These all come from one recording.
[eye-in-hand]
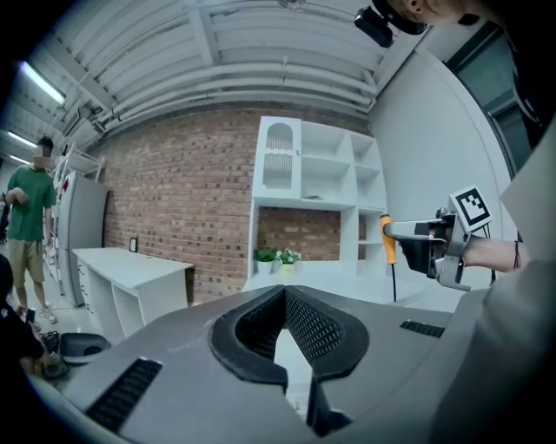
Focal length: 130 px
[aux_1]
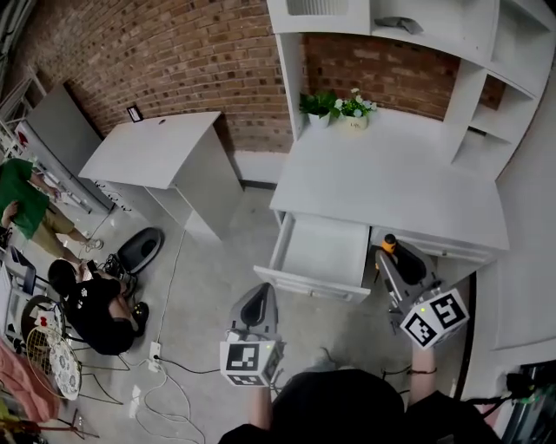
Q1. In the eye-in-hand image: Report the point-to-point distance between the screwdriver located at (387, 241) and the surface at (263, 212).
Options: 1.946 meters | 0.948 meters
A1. 0.948 meters

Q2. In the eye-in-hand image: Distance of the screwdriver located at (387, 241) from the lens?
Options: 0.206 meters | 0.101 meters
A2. 0.206 meters

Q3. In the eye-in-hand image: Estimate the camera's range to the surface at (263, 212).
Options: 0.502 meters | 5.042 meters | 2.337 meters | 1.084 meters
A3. 1.084 meters

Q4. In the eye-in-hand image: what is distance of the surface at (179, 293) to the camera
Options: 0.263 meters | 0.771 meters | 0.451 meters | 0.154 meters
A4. 0.771 meters

